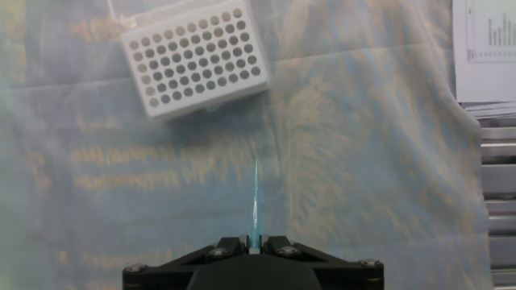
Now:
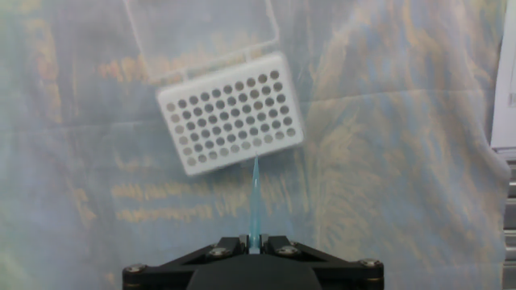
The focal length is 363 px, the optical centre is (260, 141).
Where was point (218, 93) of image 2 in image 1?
[181, 31]
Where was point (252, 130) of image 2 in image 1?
[217, 69]
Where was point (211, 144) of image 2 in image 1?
[175, 84]
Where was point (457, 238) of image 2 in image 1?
[435, 204]
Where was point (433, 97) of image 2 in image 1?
[395, 53]
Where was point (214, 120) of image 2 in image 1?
[178, 59]
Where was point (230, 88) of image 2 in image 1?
[194, 25]
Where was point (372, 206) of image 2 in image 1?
[344, 170]
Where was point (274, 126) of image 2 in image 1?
[239, 65]
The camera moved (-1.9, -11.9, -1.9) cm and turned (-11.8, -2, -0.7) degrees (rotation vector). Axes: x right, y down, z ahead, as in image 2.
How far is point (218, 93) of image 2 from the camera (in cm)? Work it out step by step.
Match in image 1: (181, 31)
Lens distortion: small
Corrected for the turn = (181, 31) rotated by (11.8, 2, 0.7) degrees = (190, -57)
Parallax in y = -57 − 93 = -150 px
Pixels from centre = -57 − 141 = -198 px
Depth = (focal length × move down − pixels from centre × move ahead) ÷ parallax = (363 × (-11.9) − (-198) × (-1.9)) ÷ (-150) = (-4319.7 − 376.2) ÷ (-150) = -4695.9 ÷ (-150) = 31.3 cm
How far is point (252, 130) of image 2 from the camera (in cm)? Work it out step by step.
Match in image 1: (217, 69)
Lens distortion: small
Corrected for the turn = (217, 69) rotated by (11.8, 2, 0.7) degrees = (229, -13)
Parallax in y = -13 − 130 = -143 px
Pixels from centre = -13 − 141 = -154 px
Depth = (focal length × move down − pixels from centre × move ahead) ÷ parallax = (363 × (-11.9) − (-154) × (-1.9)) ÷ (-143) = (-4319.7 − 292.6) ÷ (-143) = -4612.3 ÷ (-143) = 32.3 cm
